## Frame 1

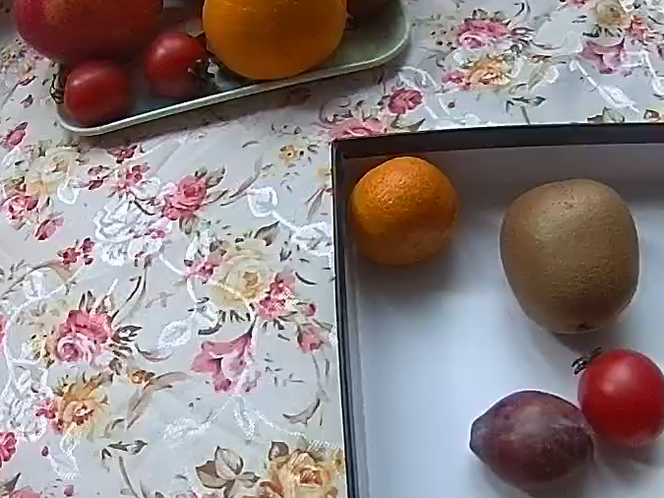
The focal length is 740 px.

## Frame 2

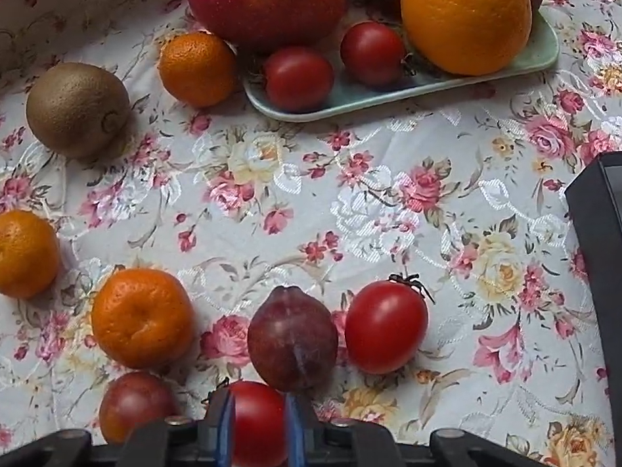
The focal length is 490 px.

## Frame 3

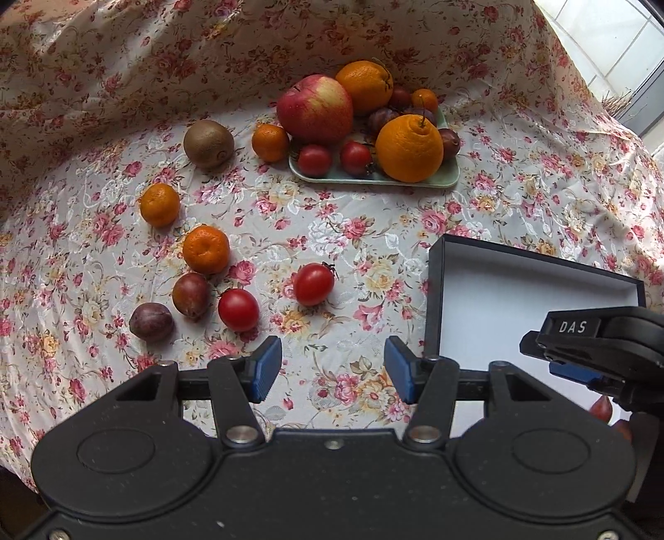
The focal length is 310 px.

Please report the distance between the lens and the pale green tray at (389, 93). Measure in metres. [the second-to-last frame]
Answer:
0.236 m
